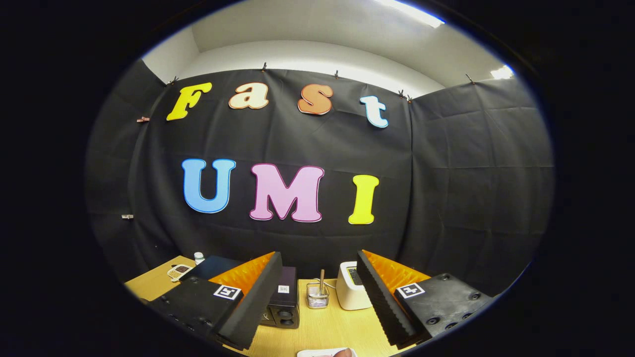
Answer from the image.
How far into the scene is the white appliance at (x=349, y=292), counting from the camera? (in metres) 0.395 m
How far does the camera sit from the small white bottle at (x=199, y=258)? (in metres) 0.436 m
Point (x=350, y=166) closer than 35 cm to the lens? No
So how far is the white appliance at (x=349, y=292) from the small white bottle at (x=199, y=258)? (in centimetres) 57.5 cm
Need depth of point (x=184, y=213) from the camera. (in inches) 24.9 in
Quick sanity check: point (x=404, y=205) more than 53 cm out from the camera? Yes
